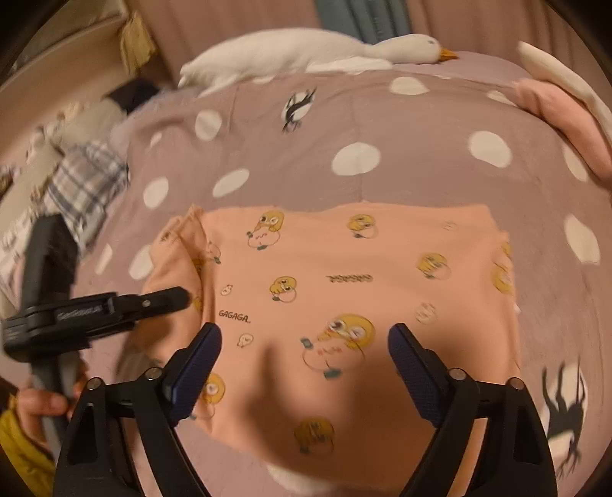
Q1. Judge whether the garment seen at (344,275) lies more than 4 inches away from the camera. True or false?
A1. true

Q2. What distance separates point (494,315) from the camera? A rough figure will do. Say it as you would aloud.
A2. five inches

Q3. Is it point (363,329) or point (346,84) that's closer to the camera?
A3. point (363,329)

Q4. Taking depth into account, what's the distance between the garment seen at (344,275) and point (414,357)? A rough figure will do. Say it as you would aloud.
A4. four inches

